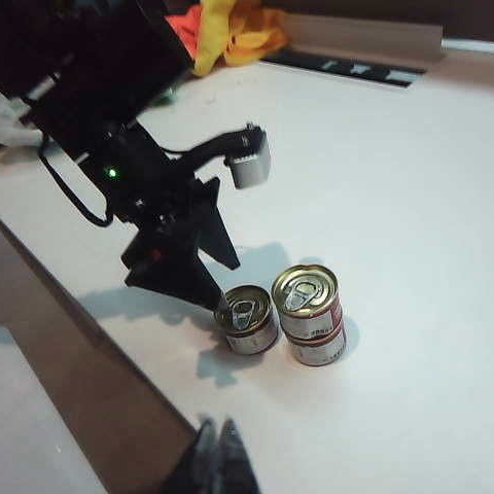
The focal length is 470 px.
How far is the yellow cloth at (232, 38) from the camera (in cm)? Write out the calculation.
Real span ≈ 17.3 cm
Edges: (199, 38), (285, 38)
Span in pixels = 285 − 199 = 86 px
Distance = focal length × real span / span in pixels = 470 × 17.3 / 86 = 94.5 cm
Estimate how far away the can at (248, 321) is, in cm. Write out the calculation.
Real span ≈ 6.3 cm
Edges: (232, 288), (263, 349)
Span in pixels = √((263 − 232)² + (349 − 288)²) = 68 px
Distance = focal length × real span / span in pixels = 470 × 6.3 / 68 = 43.5 cm
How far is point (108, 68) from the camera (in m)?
0.30
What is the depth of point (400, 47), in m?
0.79
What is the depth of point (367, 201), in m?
0.55
